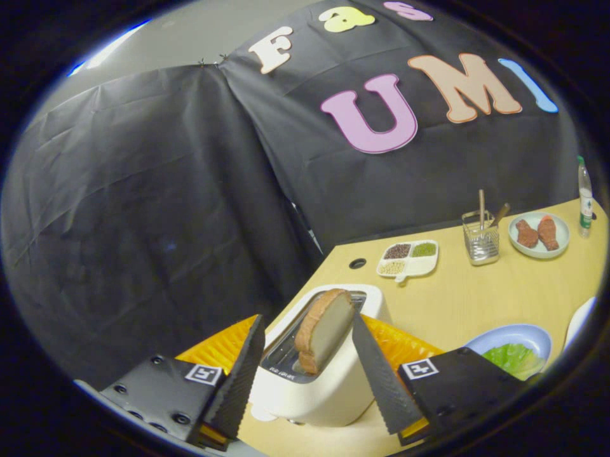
If you measured from the camera, how much farther would the surface at column 295, row 127 be than the surface at column 320, row 379 in metres? Just the number.
0.682

The surface at column 456, row 322 vs the surface at column 224, row 118: is the first one nearer the camera?
yes

Estimate the real-world distance between the surface at column 440, row 110 and the surface at column 224, row 118. In metres, please. Just the number.
0.869

